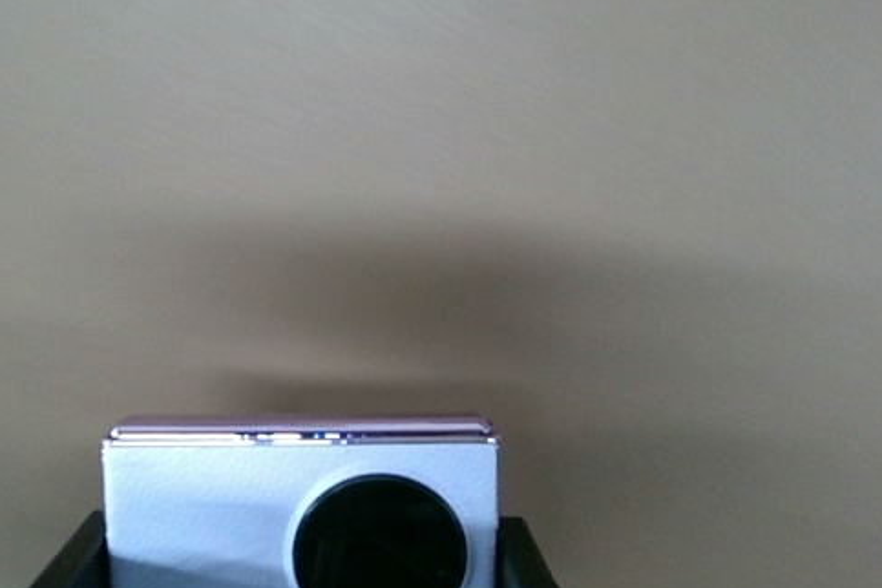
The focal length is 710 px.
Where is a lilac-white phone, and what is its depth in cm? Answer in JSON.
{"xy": [302, 537], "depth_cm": 12.9}
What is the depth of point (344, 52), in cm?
19.1
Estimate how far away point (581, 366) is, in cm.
20.4
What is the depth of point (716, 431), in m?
0.205
